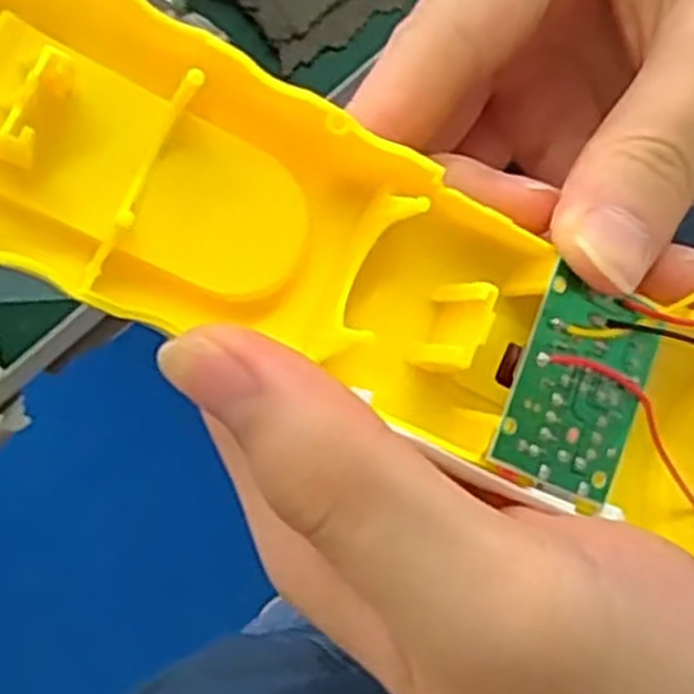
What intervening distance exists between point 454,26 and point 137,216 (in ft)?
0.207

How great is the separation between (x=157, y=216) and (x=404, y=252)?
0.043 meters

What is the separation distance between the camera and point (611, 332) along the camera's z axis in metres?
0.151

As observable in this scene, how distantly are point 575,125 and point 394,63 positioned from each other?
0.201ft

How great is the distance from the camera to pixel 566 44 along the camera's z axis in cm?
19.1

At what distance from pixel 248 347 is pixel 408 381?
0.126 feet

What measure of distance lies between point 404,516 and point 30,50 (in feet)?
0.272

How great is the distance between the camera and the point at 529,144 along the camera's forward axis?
0.206 m

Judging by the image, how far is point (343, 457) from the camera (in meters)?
0.125

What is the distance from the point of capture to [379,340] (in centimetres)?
16.0

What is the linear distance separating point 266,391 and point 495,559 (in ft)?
0.123

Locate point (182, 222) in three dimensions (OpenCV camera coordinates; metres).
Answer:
(-0.024, -0.019, 0.142)

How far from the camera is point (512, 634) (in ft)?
0.389

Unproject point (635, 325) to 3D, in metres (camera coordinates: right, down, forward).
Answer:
(0.048, -0.004, 0.153)

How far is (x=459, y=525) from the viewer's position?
4.87 inches

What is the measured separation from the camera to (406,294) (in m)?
0.161

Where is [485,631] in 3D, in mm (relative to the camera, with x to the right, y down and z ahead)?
(18, 36, 120)

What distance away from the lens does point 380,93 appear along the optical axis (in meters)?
0.158
